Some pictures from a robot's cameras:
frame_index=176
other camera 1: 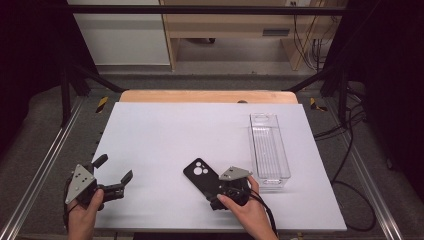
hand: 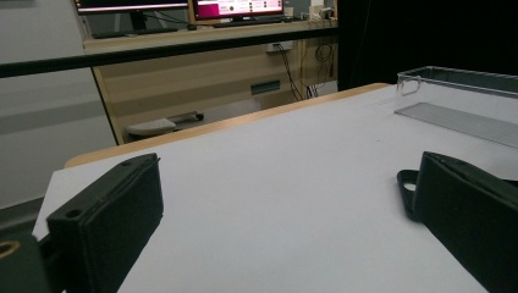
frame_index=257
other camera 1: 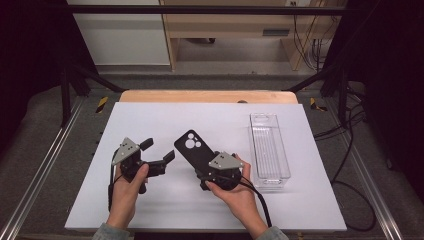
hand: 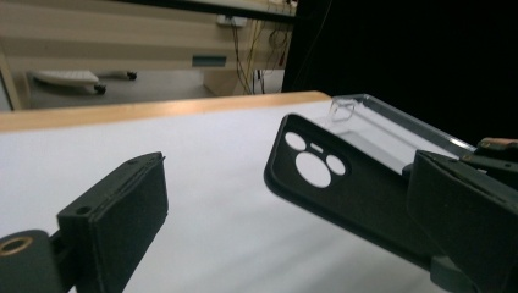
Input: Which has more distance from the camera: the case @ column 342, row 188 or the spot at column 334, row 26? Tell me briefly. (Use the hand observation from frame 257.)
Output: It's the spot at column 334, row 26.
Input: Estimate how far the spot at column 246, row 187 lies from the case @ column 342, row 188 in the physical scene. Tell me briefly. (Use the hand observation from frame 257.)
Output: Best guess: 15.5 centimeters.
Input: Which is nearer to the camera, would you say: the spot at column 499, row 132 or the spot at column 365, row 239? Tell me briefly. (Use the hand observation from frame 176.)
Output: The spot at column 365, row 239 is nearer.
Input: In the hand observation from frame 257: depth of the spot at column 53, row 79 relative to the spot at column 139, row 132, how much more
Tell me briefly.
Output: by 121.9 centimeters
